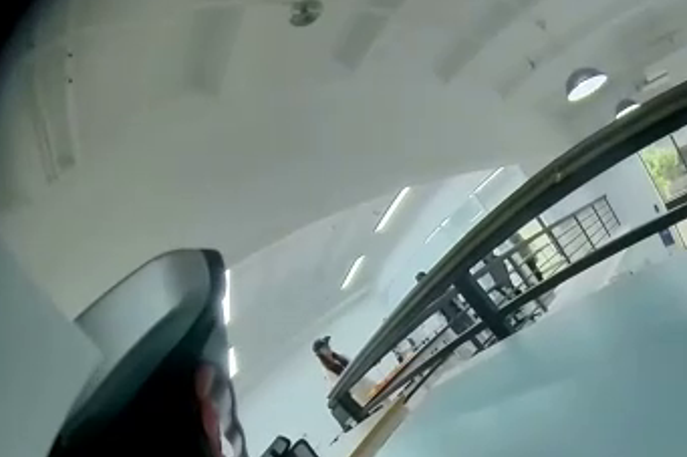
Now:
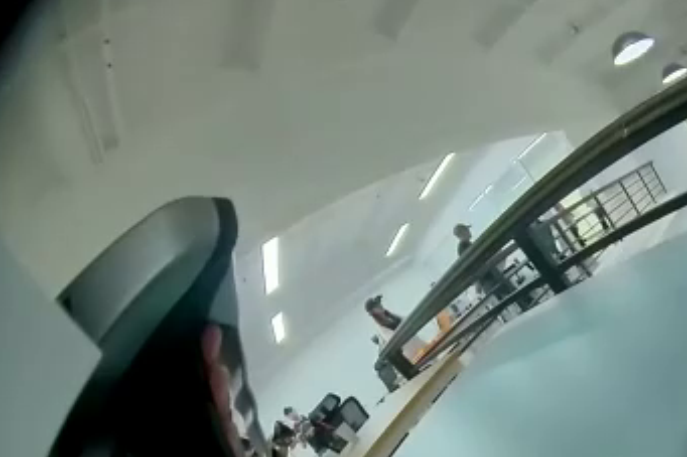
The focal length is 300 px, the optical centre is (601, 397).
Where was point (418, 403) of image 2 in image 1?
[366, 448]
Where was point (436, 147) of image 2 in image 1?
[391, 182]
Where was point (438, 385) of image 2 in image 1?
[386, 429]
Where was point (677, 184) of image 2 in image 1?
[631, 217]
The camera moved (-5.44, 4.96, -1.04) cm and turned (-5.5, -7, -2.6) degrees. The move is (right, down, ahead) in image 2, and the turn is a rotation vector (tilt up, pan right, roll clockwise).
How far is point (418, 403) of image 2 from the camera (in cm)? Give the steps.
Same point in image 1: (366, 448)
Lens distortion: too large to triangulate
Depth ≈ 106.0 cm
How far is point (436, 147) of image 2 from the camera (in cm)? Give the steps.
Same point in image 1: (391, 182)
Lens distortion: too large to triangulate
Depth ≈ 229.0 cm
